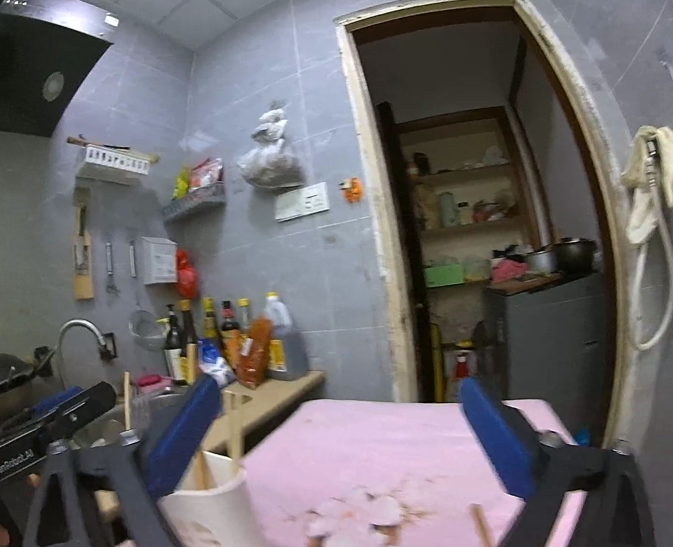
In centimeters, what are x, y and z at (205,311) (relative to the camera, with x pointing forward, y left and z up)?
(99.7, 47.7, -13.2)

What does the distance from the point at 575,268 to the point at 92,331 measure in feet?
5.272

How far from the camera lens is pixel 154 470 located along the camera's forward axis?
0.177 feet

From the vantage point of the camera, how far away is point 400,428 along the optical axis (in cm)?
42.1

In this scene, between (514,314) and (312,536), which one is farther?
(514,314)

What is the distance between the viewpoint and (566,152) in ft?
3.271

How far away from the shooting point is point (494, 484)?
237 millimetres

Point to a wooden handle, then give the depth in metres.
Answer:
(481, 525), 0.180 metres

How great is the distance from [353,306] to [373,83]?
184.4 cm

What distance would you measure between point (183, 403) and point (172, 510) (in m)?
0.158

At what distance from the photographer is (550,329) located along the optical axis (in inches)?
35.66

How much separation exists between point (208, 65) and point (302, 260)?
1125 millimetres

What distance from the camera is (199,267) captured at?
3.436ft

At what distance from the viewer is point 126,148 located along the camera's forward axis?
2.659 ft

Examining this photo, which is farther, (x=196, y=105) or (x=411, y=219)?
(x=411, y=219)

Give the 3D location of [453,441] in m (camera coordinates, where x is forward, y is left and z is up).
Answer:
(0.352, -0.169, -0.240)

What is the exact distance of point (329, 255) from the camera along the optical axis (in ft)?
2.772

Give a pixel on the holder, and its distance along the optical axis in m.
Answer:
(215, 522), 0.140 m

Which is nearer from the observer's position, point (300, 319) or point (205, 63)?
point (300, 319)
